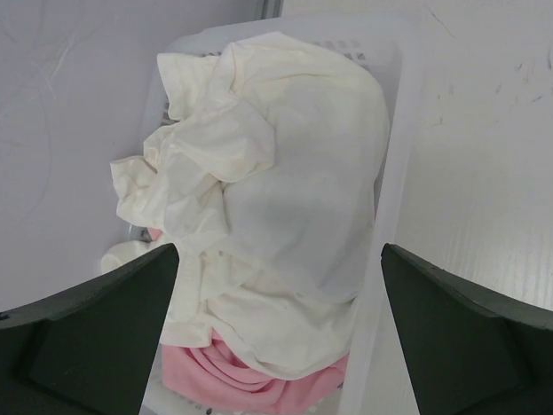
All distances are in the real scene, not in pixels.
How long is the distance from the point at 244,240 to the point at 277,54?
0.513 feet

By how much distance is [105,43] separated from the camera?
318 mm

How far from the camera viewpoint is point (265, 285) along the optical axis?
28.4cm

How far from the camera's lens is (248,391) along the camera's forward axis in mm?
291

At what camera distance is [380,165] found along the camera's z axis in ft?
0.88

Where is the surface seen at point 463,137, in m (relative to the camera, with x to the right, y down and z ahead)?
(0.162, -0.060, 0.296)

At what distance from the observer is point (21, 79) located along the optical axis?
0.27 m

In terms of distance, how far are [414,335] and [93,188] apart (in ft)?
1.03

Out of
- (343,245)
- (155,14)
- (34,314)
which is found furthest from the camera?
(155,14)

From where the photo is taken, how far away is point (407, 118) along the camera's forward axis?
0.724 ft

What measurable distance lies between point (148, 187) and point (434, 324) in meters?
0.30

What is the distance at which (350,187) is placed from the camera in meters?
0.26

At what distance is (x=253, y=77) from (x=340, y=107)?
79 millimetres

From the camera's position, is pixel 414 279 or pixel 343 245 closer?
pixel 414 279

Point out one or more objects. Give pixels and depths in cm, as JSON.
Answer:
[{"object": "crumpled white t-shirt", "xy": [280, 188], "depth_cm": 26.5}, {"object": "white basket", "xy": [399, 135], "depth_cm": 22.2}, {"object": "pale pink t-shirt", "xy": [253, 379], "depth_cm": 28.7}]

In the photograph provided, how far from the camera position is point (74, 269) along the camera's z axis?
1.068ft

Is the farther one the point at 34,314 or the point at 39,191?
the point at 39,191

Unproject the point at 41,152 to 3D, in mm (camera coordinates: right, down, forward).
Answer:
(-194, -45, 288)
